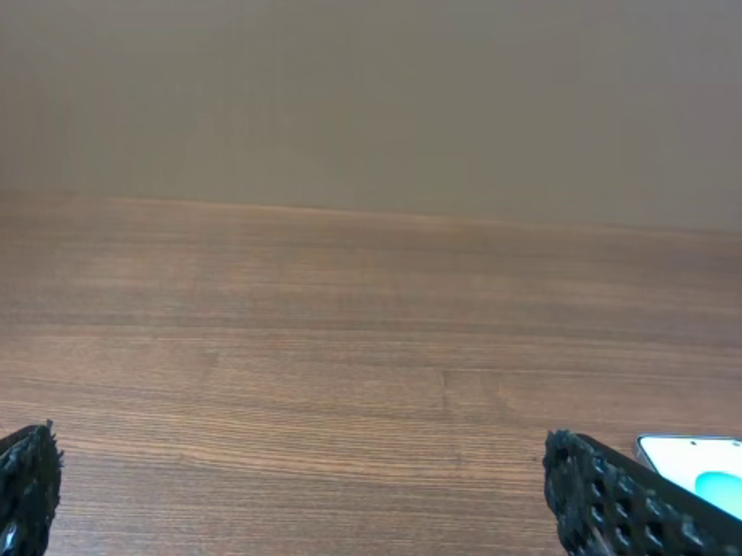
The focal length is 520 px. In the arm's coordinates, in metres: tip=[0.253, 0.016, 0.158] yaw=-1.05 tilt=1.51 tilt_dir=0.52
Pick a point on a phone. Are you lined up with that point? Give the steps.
Phone: pixel (710, 464)
Where the gripper would land, going straight down: below the image
Offset right in the image ≈ 0.240 m
Offset up in the image ≈ 0.143 m
Image right, in the arm's axes = (cos(yaw), sin(yaw)) = (cos(-1.05), sin(-1.05)) = (0.498, -0.867)
Image up, in the arm's axes = (-sin(yaw), cos(yaw)) = (0.867, 0.498)
Move = offset right × image right + offset up × image up = 0.240 × (0.498, -0.867) + 0.143 × (0.867, 0.498) = (0.244, -0.137) m
Goal = tip + move = (0.253, 0.016) + (0.244, -0.137) = (0.497, -0.121) m
Distance to move = √(0.244² + (-0.137)²) = 0.280 m
Lined up (within 0.02 m)? 0.280 ≥ 0.02, so no
